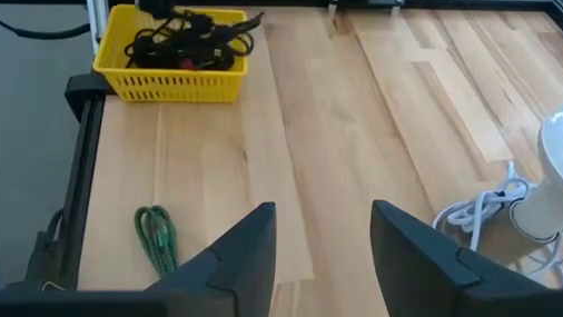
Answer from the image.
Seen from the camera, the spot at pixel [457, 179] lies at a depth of 39.7 cm.
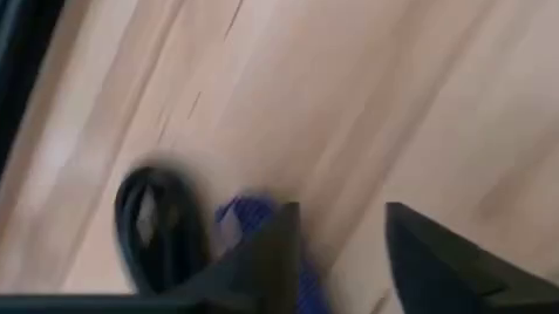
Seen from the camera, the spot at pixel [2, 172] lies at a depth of 22.0 cm.
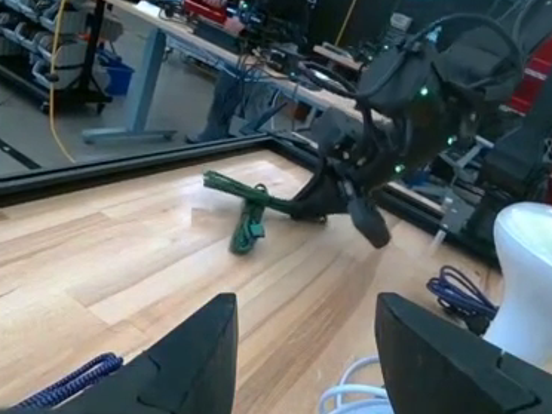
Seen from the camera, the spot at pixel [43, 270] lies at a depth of 34.5 cm.
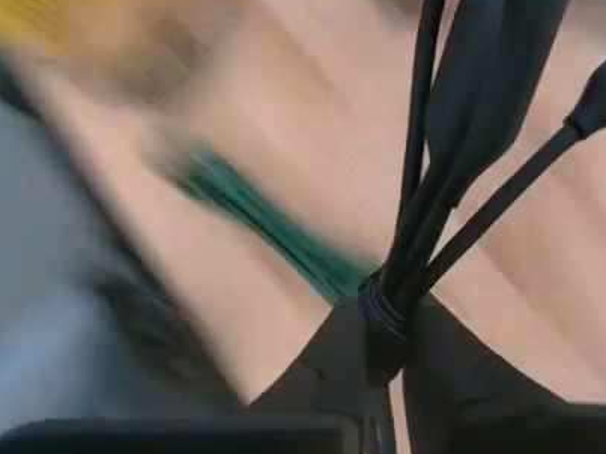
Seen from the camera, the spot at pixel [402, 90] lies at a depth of 22.6 cm.
